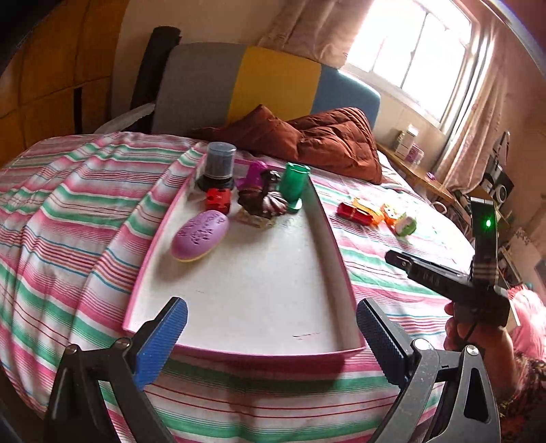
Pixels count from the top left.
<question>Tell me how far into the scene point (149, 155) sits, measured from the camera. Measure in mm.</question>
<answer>346mm.</answer>
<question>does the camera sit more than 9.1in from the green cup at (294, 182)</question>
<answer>Yes.</answer>
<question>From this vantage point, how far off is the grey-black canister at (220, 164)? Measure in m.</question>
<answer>0.274m.</answer>
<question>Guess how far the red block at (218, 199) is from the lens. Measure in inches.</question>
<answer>10.2in.</answer>
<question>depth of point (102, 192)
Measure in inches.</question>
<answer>9.6in.</answer>
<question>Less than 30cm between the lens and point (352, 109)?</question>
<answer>No.</answer>
